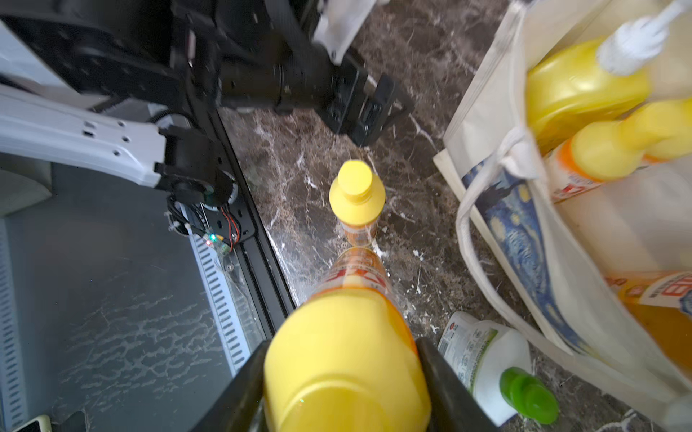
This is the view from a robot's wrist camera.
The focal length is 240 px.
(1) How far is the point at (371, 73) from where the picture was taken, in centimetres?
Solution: 49.2cm
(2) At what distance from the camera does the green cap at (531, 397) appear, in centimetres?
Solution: 18.5cm
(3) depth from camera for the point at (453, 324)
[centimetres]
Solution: 35.6cm
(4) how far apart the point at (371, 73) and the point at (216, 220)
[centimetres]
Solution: 40.1cm
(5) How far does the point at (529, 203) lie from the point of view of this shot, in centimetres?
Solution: 24.1cm
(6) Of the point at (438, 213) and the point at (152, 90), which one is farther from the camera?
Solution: the point at (438, 213)
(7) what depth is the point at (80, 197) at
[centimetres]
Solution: 47.4cm
